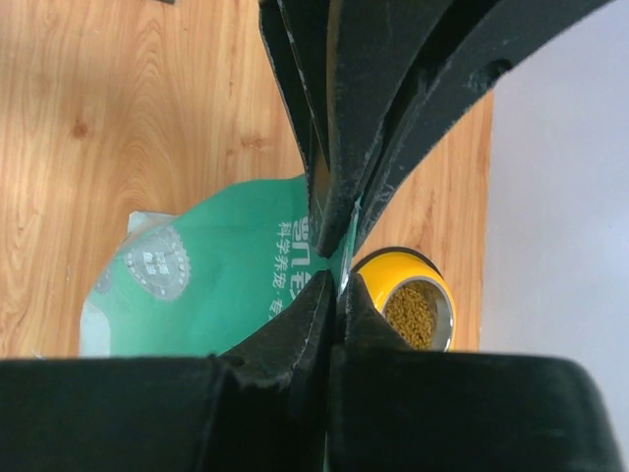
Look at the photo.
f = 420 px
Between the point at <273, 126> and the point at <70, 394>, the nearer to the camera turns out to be the point at <70, 394>.
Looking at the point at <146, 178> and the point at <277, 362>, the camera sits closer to the point at <277, 362>.
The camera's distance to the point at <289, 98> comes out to 13.5 centimetres.
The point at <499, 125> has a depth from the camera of 68.5 centimetres.
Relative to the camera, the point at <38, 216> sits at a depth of 38.8 centimetres.
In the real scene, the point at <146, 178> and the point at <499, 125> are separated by 55.7 centimetres, point to point.
